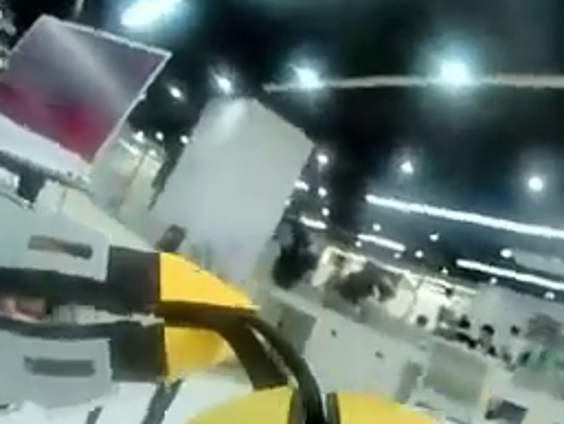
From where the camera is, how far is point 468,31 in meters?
2.831

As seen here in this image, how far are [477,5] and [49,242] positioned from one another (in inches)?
120.23

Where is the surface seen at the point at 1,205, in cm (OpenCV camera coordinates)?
(-11.1, 0.0, 15.8)

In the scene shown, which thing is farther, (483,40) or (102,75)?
(483,40)

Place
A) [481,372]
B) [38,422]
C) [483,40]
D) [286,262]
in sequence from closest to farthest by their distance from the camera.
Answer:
[38,422], [481,372], [483,40], [286,262]

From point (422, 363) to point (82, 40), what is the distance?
230.4cm

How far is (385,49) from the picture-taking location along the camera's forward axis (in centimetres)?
346.4

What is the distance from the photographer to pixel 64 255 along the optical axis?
0.168 m

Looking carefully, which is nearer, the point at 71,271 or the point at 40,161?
the point at 71,271

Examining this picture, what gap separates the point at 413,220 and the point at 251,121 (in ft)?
7.026

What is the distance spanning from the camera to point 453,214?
16.497 feet

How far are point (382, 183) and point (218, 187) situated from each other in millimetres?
1925

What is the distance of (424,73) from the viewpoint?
336.7 cm

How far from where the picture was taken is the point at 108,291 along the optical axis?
0.569ft

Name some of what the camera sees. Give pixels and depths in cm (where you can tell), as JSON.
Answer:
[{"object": "laptop", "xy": [71, 88], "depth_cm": 71.8}, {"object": "cable", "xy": [306, 389]}]

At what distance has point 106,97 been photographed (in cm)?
70.3

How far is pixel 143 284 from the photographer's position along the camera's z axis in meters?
0.180

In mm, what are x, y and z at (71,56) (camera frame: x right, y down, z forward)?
(-392, -272, 752)
